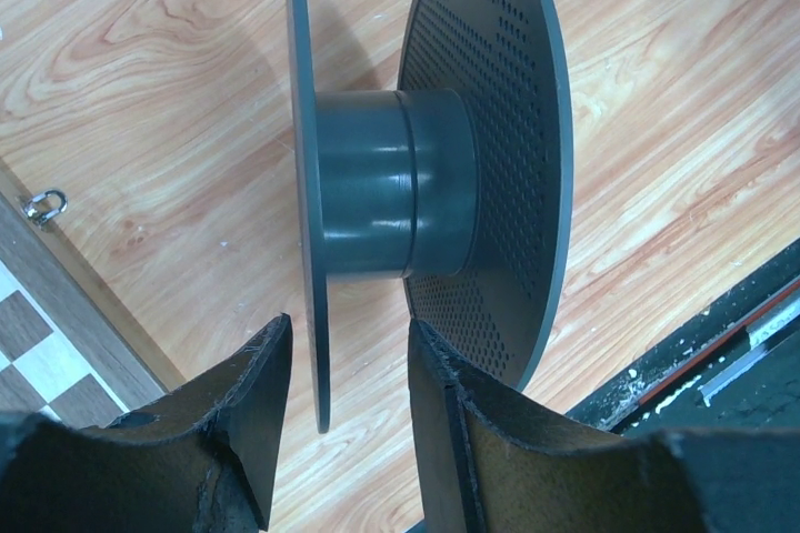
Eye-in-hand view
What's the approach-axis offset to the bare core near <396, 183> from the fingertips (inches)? The bare core near <396, 183>: 2.5 in.
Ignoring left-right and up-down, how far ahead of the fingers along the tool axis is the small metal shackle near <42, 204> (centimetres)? Around 13.0 cm to go.
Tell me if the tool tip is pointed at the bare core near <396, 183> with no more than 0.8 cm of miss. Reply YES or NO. NO.
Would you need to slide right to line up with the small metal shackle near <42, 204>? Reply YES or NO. NO.
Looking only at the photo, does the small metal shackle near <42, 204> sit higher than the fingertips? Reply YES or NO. YES.
